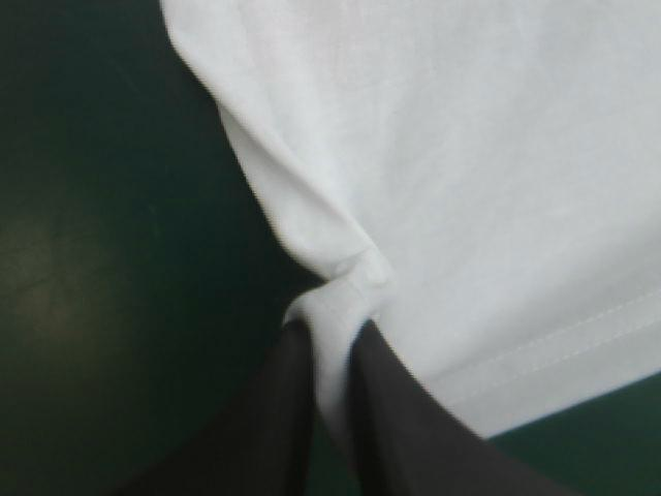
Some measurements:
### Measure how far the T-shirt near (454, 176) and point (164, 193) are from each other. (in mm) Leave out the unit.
94

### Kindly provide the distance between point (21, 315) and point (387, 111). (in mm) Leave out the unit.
131

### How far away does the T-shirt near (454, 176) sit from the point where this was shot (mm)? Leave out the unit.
170

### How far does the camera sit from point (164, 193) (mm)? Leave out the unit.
159

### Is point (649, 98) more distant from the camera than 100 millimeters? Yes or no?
Yes

